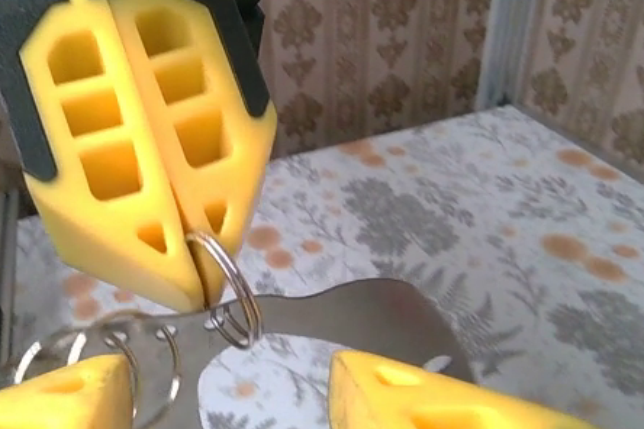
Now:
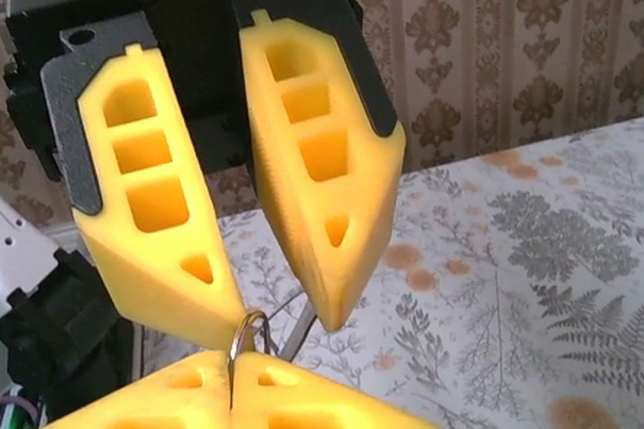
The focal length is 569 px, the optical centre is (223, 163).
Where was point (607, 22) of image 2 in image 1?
[445, 29]
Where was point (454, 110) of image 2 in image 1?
[317, 103]
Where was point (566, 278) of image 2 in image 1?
[401, 254]
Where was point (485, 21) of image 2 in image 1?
[344, 21]
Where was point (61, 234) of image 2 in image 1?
out of view
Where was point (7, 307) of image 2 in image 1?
out of view
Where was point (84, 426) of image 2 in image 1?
on the gripper
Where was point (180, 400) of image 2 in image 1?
on the gripper
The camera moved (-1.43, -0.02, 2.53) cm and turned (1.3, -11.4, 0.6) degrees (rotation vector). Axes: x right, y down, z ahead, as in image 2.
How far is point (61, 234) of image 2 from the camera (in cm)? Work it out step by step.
In image 1: out of view, so can't triangulate
Estimated depth ≈ 74.9 cm
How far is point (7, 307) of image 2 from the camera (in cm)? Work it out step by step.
In image 1: out of view, so can't triangulate
Estimated depth ≈ 39.3 cm
